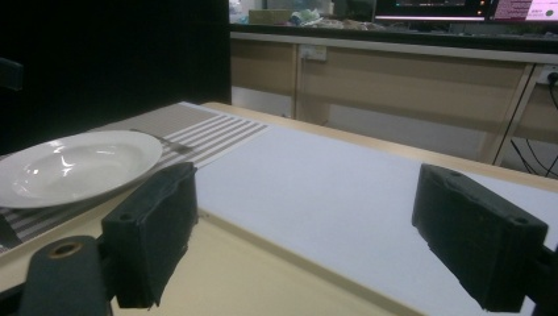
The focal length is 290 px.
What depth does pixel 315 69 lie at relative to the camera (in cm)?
160.4

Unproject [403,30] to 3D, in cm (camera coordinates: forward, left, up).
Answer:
(138.7, -60.9, 61.8)

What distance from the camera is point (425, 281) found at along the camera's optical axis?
263 mm

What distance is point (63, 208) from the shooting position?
0.35m

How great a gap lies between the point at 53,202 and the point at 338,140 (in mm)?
440

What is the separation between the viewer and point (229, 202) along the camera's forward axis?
0.37 meters

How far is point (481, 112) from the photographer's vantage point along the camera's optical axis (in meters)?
1.38

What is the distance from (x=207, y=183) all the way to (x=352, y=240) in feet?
0.70

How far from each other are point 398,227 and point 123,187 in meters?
0.36

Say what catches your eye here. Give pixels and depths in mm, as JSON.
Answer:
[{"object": "tray", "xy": [217, 277], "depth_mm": 263}, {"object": "white plate", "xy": [73, 163], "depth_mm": 427}]

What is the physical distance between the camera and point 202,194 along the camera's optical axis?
0.39 m

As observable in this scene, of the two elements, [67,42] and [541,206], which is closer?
[541,206]

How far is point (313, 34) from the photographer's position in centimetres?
151.9

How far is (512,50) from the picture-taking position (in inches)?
48.22

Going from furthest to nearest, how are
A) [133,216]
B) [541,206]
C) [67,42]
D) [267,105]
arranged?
1. [267,105]
2. [67,42]
3. [541,206]
4. [133,216]

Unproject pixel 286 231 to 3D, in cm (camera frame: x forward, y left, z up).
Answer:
(32.2, -0.9, -8.2)

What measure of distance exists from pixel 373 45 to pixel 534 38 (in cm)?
64.7

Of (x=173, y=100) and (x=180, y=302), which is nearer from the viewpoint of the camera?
(x=180, y=302)
